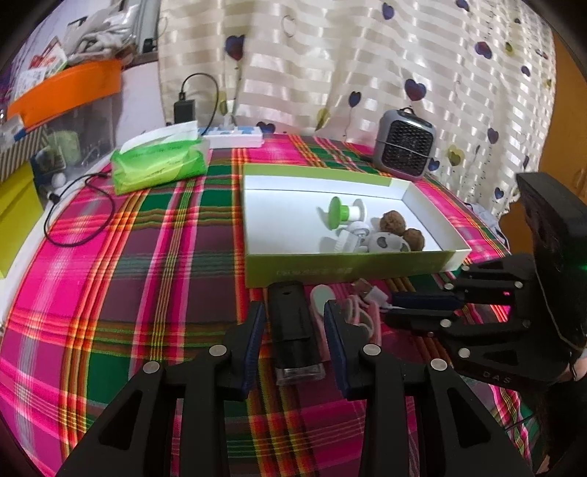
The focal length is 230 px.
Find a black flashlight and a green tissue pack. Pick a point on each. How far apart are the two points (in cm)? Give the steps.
Black flashlight: pixel (293, 326), depth ≈ 12.6 cm
Green tissue pack: pixel (159, 161), depth ≈ 24.0 cm
Difference in the image plane ≈ 23.5 cm
Depth difference = 24.0 - 12.6 = 11.4 cm
Total distance = sqrt(difference in the image plane^2 + depth difference^2) = sqrt(23.5^2 + 11.4^2) = 26.1 cm
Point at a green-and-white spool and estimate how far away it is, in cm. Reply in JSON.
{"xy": [343, 211], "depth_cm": 21.5}
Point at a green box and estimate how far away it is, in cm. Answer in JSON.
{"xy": [330, 269], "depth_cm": 16.5}
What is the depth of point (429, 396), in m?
0.053
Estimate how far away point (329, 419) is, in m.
0.104
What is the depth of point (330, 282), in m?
0.177
